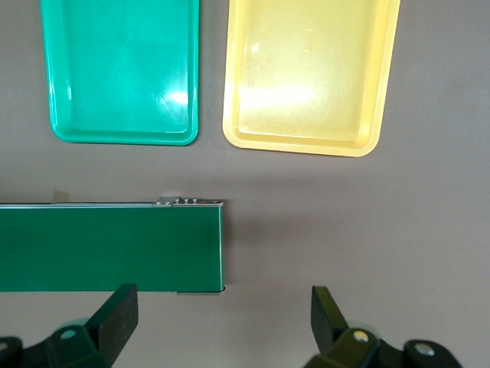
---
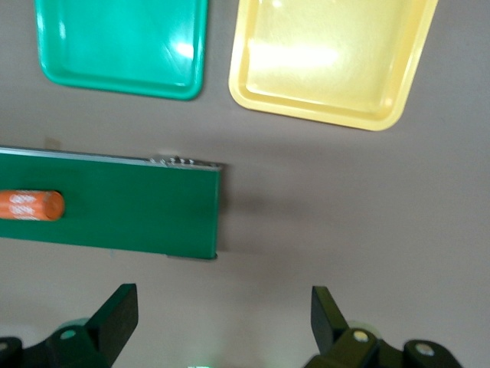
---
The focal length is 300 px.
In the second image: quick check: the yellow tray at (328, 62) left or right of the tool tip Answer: right
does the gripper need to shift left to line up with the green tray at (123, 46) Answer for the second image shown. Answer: Yes
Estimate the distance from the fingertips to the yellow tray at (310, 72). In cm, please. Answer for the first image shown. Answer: 44.3
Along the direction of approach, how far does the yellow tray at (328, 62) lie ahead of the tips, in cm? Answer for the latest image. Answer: 31.6
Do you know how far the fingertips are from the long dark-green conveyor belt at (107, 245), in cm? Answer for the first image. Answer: 39.6
